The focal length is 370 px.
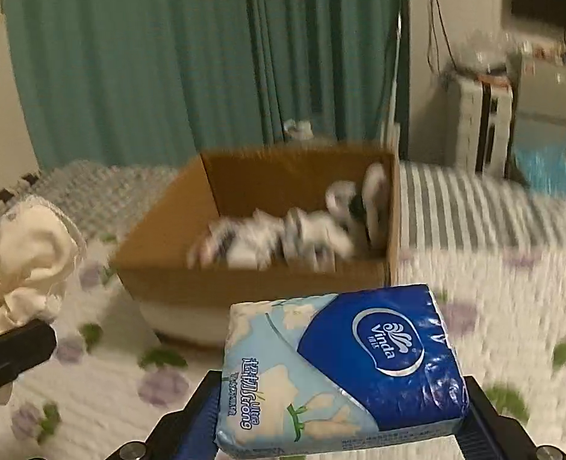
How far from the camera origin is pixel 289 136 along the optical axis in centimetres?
165.3

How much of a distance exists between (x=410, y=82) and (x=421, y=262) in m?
1.863

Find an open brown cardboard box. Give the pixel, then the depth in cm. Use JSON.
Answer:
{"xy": [258, 274], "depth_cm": 24.0}

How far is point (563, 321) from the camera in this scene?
270 millimetres

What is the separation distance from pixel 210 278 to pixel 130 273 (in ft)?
0.237

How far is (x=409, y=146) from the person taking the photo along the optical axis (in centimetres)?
209.7

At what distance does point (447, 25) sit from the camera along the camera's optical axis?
1.664 meters

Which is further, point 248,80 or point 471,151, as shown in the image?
point 248,80

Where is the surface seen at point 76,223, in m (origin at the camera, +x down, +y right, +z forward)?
(-0.022, -0.346, 0.555)

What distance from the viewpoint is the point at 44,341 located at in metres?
0.129

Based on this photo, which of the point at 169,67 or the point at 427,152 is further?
the point at 427,152

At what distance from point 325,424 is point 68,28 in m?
1.300

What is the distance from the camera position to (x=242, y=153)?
0.401 meters

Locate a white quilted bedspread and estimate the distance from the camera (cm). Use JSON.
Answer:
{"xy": [553, 419], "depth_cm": 20.4}

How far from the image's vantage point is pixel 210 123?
5.859 feet

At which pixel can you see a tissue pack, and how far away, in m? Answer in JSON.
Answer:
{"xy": [342, 374], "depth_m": 0.097}

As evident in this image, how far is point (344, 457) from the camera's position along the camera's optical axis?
22.7cm

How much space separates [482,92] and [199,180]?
1.521 m

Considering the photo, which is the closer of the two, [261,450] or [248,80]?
[261,450]

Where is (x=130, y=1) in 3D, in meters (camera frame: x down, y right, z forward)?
(-0.874, -0.602, 1.130)
